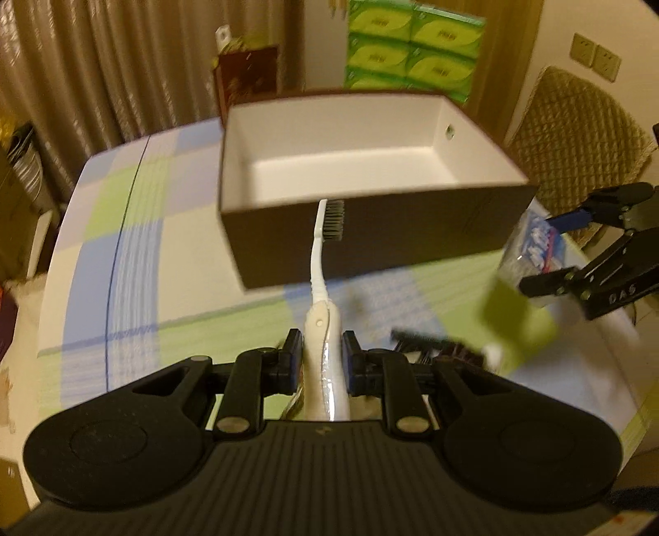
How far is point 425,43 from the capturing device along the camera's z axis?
0.450 m

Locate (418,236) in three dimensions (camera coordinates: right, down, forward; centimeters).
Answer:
(9.7, -2.8, 30.8)

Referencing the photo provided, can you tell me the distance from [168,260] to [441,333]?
0.328m

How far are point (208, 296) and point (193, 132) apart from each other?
0.399 meters

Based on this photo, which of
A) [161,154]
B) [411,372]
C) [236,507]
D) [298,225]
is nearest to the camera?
[236,507]

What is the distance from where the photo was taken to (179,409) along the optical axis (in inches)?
2.44

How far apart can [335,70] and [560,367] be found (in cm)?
112.5

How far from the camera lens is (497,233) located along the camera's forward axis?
1.107 ft

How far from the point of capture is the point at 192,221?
0.389 metres

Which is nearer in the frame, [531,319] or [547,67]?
[531,319]

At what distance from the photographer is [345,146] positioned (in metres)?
0.480

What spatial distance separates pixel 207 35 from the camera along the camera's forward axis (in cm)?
100.5

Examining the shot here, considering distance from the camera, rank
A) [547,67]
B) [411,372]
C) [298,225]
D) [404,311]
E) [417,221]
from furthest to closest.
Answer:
[547,67] → [404,311] → [417,221] → [298,225] → [411,372]

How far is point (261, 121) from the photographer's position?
413 millimetres

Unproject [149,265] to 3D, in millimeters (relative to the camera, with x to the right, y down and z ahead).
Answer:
(-219, 2, 342)

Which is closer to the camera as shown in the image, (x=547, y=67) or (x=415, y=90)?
(x=415, y=90)

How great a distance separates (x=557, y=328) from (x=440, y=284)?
0.170 metres

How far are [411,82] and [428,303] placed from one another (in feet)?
1.512

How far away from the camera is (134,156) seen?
19.52 inches

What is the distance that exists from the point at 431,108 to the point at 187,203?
16.27 inches

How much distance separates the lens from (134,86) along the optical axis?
100.6cm

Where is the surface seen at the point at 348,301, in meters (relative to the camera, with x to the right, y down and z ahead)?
(0.025, 0.040, 0.323)

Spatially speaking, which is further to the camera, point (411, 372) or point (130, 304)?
point (130, 304)
